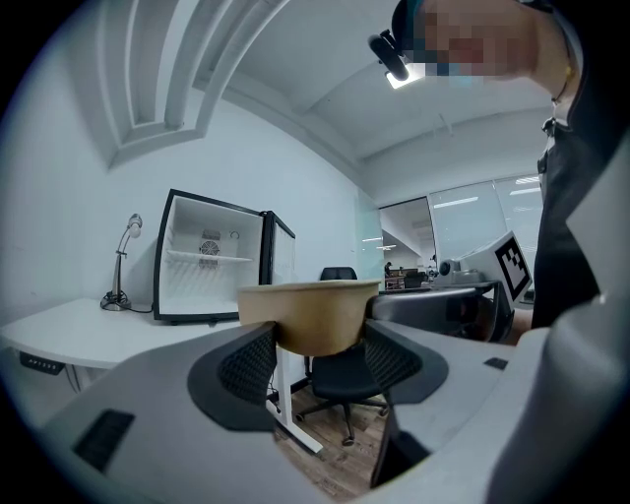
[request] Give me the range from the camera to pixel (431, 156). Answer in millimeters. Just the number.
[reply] 1940
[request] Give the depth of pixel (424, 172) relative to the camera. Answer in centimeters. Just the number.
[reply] 204.2
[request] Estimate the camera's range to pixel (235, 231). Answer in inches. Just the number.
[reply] 30.1
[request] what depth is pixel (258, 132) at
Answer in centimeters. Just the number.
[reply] 107.4
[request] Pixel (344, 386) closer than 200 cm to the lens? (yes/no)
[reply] Yes
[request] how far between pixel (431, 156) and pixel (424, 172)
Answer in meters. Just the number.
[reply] 0.362
